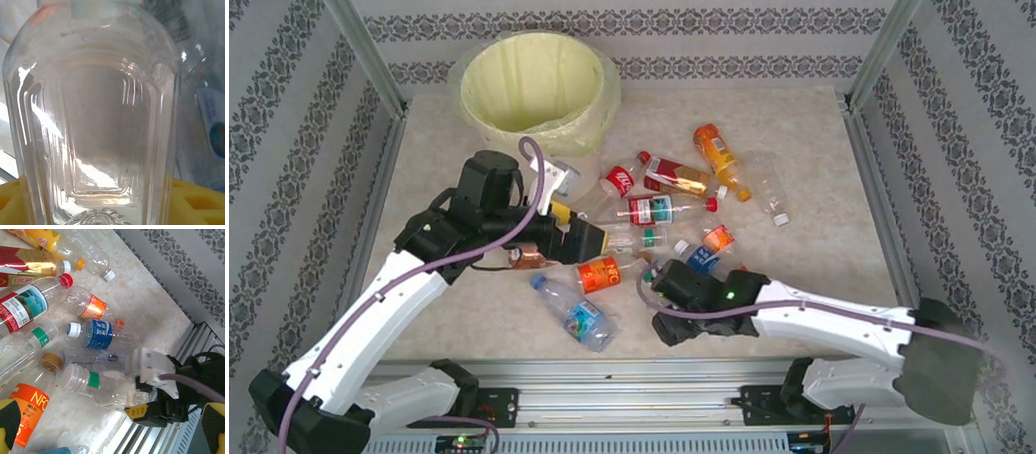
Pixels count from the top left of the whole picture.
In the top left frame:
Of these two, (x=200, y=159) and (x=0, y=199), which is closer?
(x=0, y=199)

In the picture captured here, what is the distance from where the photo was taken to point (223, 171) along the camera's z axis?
16.0 cm

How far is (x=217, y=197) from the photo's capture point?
0.07 m

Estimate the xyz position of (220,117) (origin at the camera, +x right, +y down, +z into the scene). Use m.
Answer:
(0.088, 0.004, 0.156)

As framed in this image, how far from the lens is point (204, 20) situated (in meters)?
0.15

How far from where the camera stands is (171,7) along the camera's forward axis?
149 millimetres

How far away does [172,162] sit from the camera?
0.516 ft

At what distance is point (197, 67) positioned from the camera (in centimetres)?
15.3

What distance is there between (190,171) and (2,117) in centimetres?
16.8

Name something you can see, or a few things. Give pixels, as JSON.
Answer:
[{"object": "clear bottle", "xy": [93, 117]}]

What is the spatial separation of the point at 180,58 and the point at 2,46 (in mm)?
148

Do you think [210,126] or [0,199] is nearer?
[0,199]

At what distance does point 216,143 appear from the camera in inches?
6.21

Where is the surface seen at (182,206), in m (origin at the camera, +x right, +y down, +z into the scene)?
(0.024, 0.032, 0.064)

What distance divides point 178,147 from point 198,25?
99 mm

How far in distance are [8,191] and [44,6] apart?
0.464 ft

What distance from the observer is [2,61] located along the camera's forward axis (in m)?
0.15
